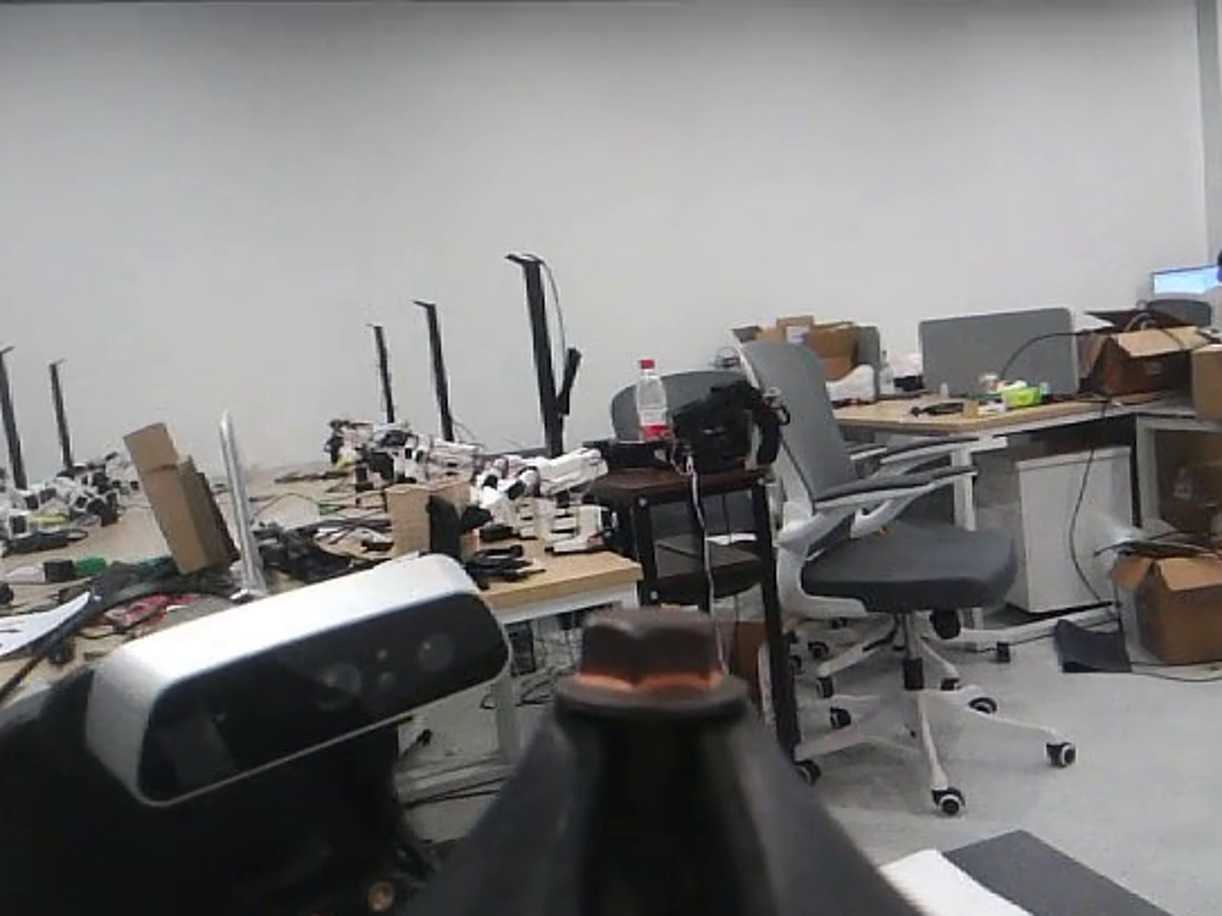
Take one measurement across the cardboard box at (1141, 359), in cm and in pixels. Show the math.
Physical span ≈ 20.7 cm
Opposite edges: (1137, 392), (1146, 330)
Span in pixels = √((1146 - 1137)² + (392 - 330)²) = 63 px
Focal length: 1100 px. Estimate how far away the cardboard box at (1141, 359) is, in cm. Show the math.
Distance = focal length × physical span / span in pixels = 1100 × 20.7 / 63 = 361.4 cm
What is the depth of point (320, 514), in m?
2.822
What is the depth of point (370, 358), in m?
4.395
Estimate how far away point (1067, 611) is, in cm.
359.7
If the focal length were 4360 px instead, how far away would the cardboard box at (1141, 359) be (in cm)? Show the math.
Distance = focal length × physical span / span in pixels = 4360 × 20.7 / 63 = 1432.6 cm
